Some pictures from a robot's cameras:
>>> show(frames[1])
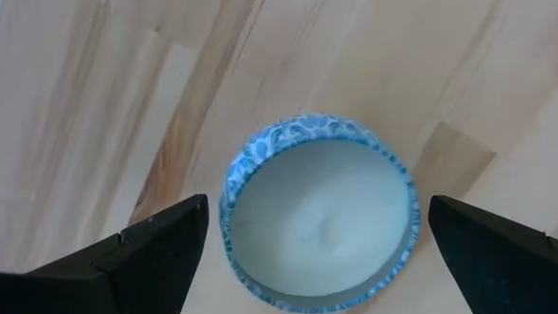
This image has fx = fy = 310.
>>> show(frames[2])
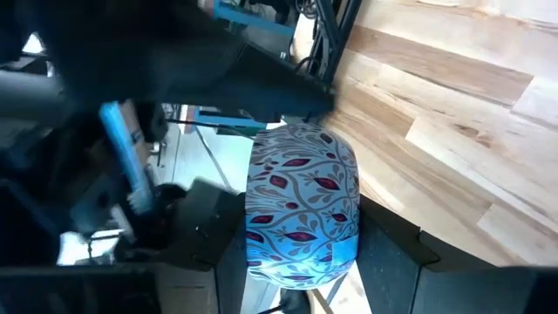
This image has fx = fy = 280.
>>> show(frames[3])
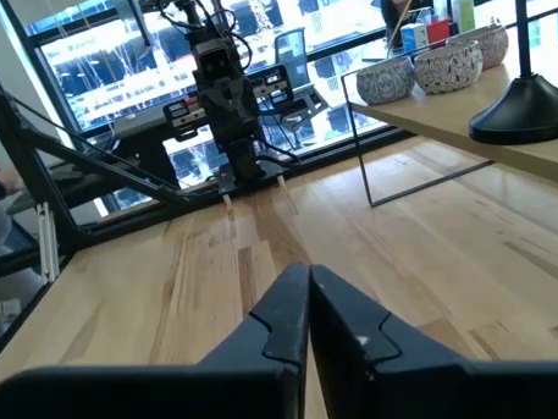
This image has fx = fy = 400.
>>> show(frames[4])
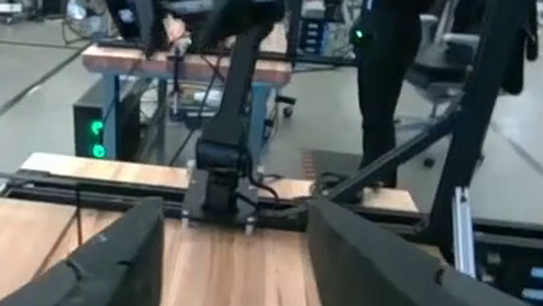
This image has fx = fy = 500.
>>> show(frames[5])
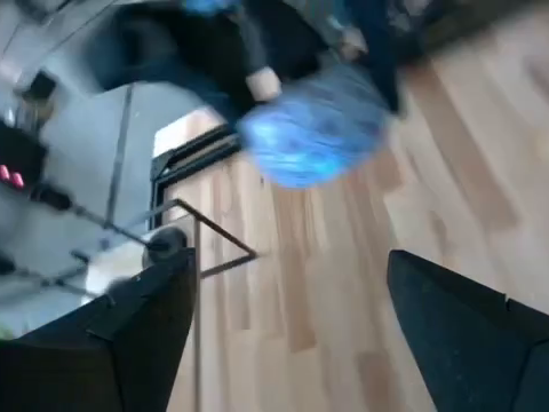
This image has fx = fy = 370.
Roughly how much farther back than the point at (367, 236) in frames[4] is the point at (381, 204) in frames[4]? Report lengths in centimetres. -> Estimated 87.1 centimeters.
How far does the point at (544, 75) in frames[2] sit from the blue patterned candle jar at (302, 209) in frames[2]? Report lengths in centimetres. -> Roughly 36.3 centimeters in a straight line.
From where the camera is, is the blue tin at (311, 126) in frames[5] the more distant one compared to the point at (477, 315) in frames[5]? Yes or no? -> Yes.
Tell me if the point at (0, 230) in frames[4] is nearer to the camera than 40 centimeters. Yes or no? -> No.
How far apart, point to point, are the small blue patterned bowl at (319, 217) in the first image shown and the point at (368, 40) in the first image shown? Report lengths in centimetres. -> About 7.1 centimeters apart.
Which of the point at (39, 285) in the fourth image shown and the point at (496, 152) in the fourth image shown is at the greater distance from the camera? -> It's the point at (496, 152) in the fourth image shown.
